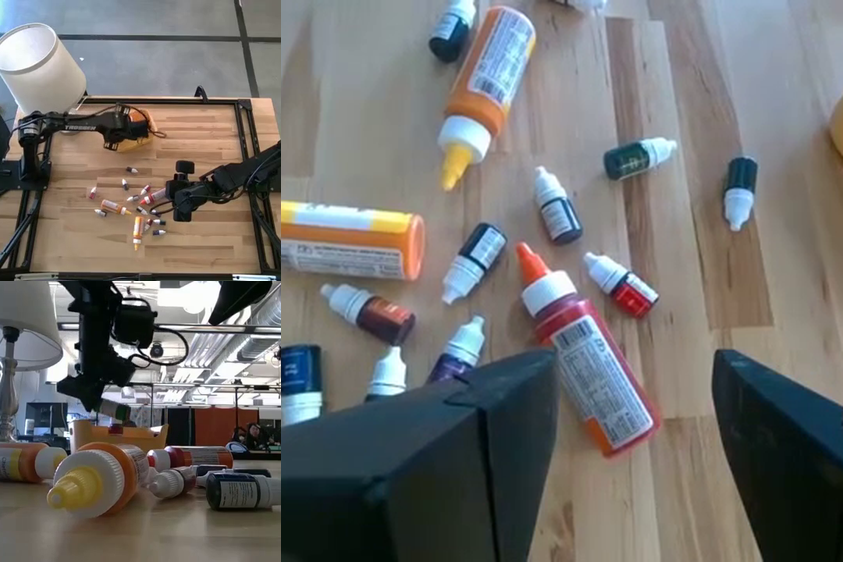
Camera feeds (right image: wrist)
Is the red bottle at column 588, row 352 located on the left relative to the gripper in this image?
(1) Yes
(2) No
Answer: 1
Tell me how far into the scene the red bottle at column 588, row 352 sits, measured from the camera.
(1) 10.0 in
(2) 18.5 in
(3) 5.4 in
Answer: 1
